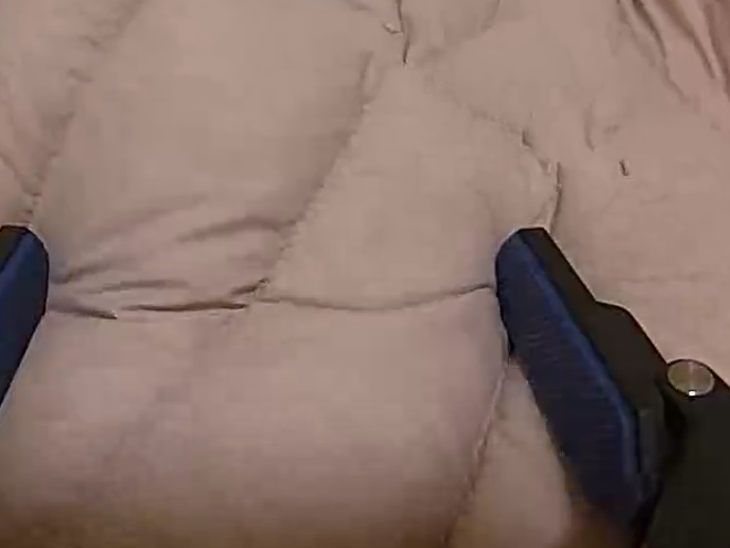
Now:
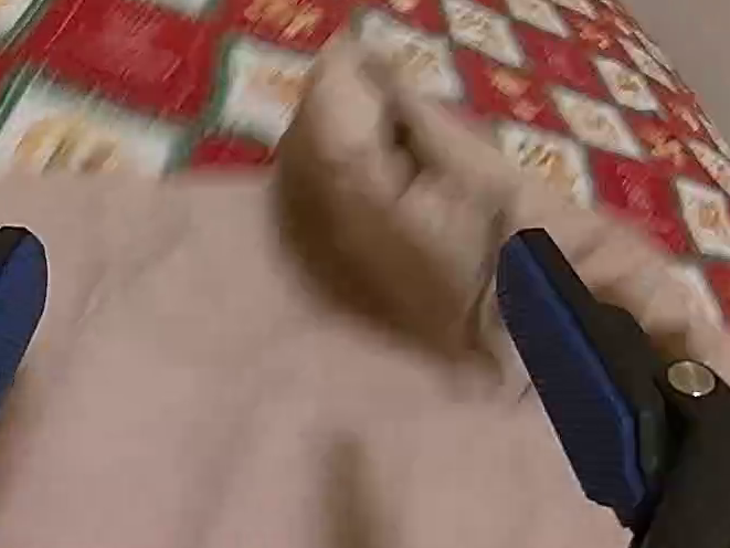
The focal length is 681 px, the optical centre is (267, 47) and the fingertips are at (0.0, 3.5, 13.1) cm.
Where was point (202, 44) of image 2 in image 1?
out of view
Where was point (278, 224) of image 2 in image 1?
[619, 2]
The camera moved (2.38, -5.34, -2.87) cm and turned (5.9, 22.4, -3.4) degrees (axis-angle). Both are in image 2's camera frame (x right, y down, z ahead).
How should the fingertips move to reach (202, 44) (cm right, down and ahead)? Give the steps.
Same point in image 1: out of view, so can't triangulate
Estimated depth ≈ 36.0 cm
Right of the camera = (x − centre x) × depth ÷ focal length = (202 − 267) × 36.0 ÷ 681 = -3.4 cm
Down from the camera = (y − centre y) × depth ÷ focal length = (44 − 47) × 36.0 ÷ 681 = -0.2 cm
Offset = (right, down, depth) − fingertips = (-3.4, -0.2, 36.0) − (0.0, 3.5, 13.1) = (-3.4, -3.7, 22.9) cm
Between the fingers? no
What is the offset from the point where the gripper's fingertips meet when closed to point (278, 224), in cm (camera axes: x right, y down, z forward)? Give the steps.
Same point in image 1: (619, 2)
Lens distortion: large, but it has little effect on this depth
With the camera's turn undone = (619, 2) rotated by (-5.9, -22.4, 3.4) degrees = (325, 85)
Shift in y = 85 − 224 = -139 px
Pixels from centre = 85 − 47 = 38 px
Depth = (focal length × move down − pixels from centre × move ahead) ÷ shift = (681 × (-5.34) − 38 × (-2.87)) ÷ (-139) = (-3636.54 − (-109.06)) ÷ (-139) = -3527.48 ÷ (-139) = 25.4 cm
Right of the camera ≈ 0.4 cm
Down from the camera ≈ 6.8 cm
Offset = (right, down, depth) − fingertips = (0.4, 6.8, 25.4) − (0.0, 3.5, 13.1) = (0.4, 3.3, 12.3) cm
Between the fingers? no
